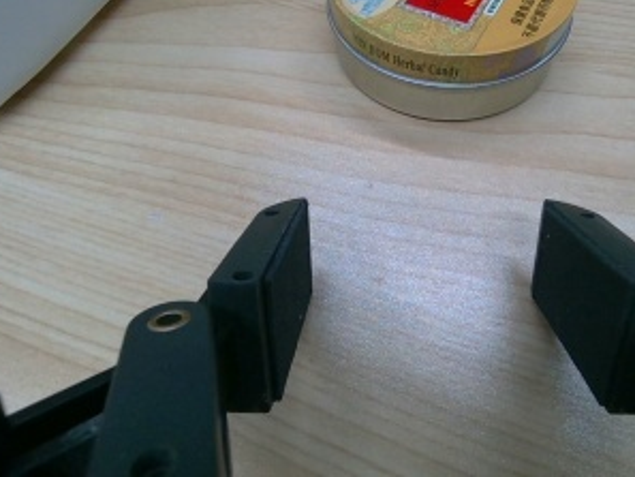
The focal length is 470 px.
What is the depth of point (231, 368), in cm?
6.7
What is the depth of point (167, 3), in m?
0.160
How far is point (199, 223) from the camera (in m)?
0.118
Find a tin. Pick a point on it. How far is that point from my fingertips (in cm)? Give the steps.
Where the fingertips would meet: pixel (423, 247), depth ≈ 11.2 cm
Tin: pixel (452, 28), depth ≈ 11.7 cm
Ahead = object depth − fingertip depth = 11.7 − 11.2 = 0.5 cm
Right of the fingertips ≈ 0.8 cm
Down from the fingertips ≈ -5.5 cm
Distance = √(ahead² + right² + down²) = √(0.5² + 0.8² + (-5.5)²) = 5.6 cm
